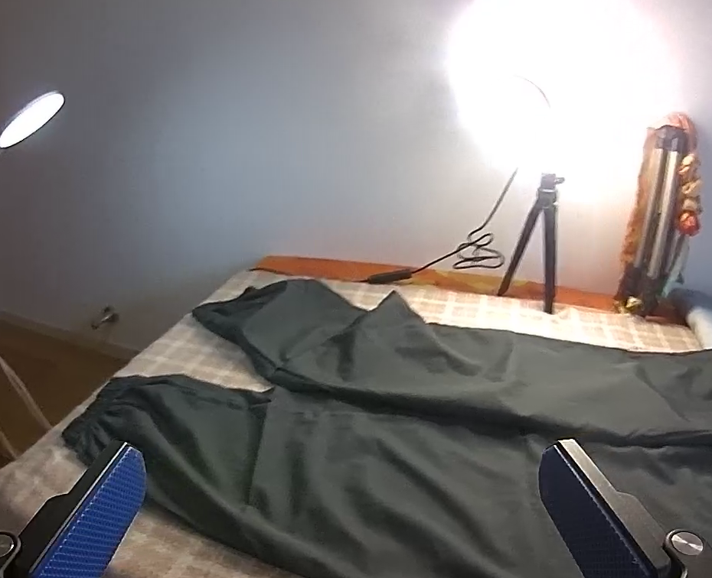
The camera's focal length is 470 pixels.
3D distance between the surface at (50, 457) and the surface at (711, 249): 93.9 cm
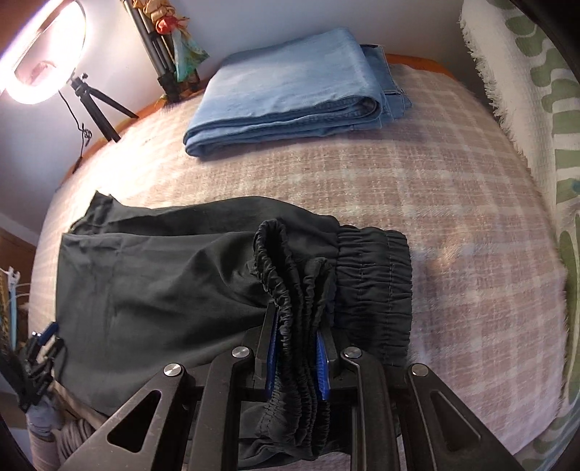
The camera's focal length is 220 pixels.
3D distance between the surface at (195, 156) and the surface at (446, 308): 27.7 cm
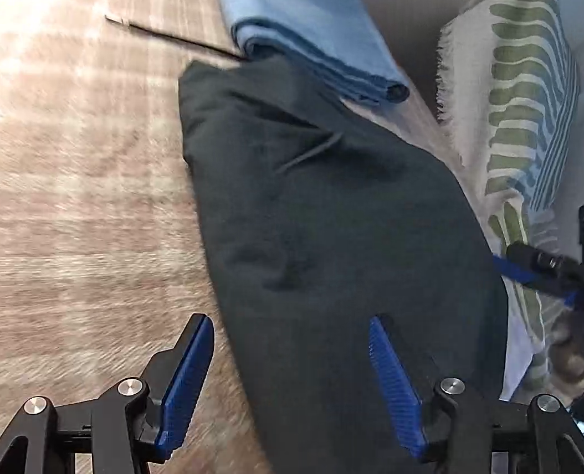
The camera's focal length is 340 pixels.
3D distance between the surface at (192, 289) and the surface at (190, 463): 7.2 cm
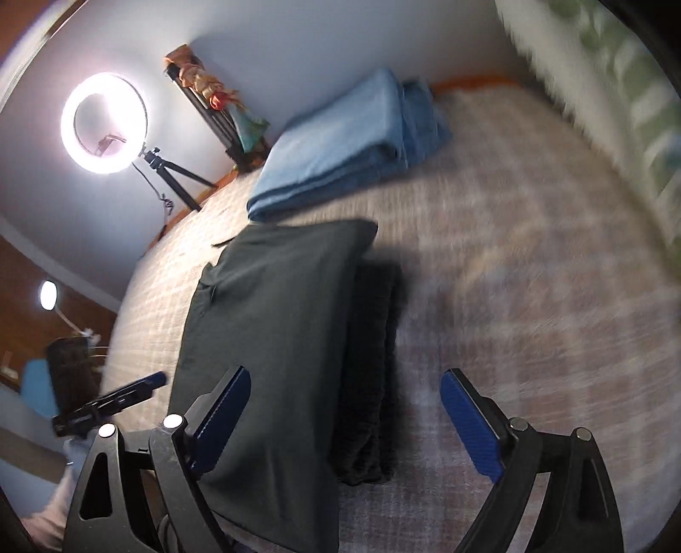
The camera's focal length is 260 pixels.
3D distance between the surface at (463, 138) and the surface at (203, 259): 39.3 cm
